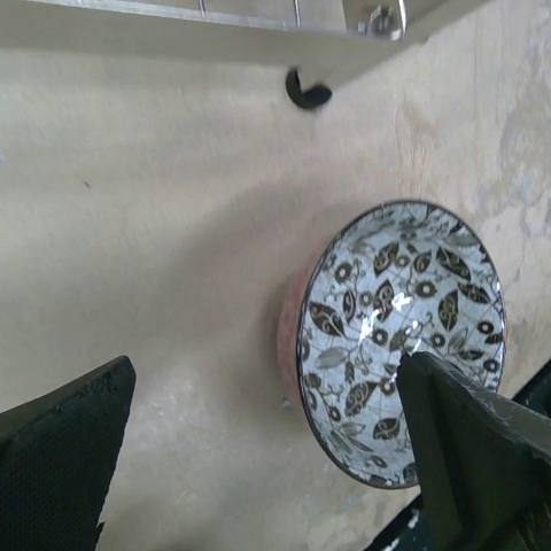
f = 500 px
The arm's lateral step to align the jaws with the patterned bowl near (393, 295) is 54 mm right.
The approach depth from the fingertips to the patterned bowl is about 79 mm.
